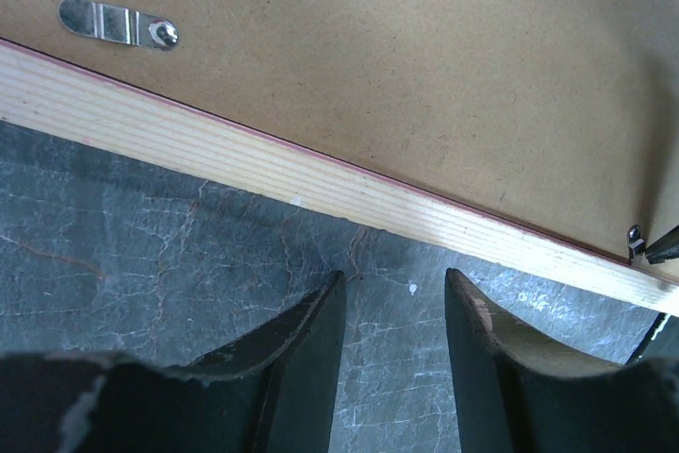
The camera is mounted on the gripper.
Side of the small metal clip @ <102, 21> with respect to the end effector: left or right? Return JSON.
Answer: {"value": "left"}
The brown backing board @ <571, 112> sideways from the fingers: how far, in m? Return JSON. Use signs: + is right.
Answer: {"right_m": 0.066}
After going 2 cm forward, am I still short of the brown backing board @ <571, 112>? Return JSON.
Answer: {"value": true}
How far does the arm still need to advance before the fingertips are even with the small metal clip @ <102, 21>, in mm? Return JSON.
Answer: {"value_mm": 16}
